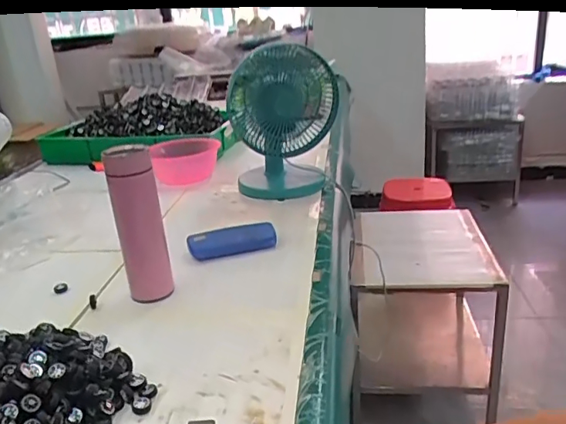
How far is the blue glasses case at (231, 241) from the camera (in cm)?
86.2
